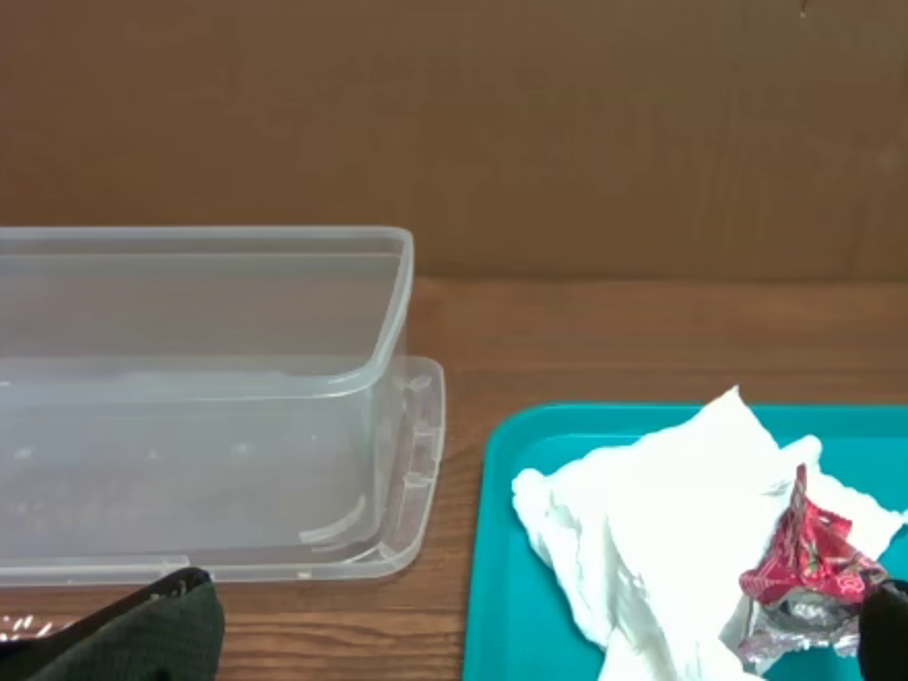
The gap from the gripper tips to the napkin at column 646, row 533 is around 218 mm.
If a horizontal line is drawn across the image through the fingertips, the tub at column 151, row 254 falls above it.
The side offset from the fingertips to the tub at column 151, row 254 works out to 231 mm to the left.
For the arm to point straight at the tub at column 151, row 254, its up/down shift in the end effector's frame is 39 mm down.
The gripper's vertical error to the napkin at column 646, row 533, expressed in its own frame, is 128 mm down.
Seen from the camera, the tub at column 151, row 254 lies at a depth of 388 mm.
